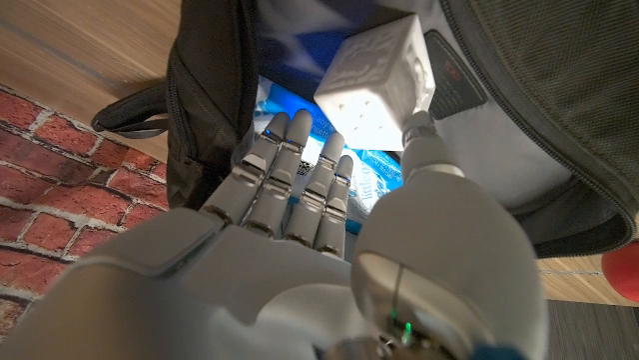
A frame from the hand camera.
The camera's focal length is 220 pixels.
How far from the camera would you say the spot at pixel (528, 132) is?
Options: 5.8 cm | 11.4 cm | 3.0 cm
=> 11.4 cm
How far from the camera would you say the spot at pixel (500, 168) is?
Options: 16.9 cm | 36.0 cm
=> 16.9 cm
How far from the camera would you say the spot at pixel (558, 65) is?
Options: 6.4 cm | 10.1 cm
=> 10.1 cm
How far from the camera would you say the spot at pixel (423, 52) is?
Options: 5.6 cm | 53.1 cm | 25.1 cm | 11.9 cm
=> 11.9 cm
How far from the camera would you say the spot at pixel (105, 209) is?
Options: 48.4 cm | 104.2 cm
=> 48.4 cm
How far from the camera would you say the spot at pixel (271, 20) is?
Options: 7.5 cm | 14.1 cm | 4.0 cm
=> 14.1 cm
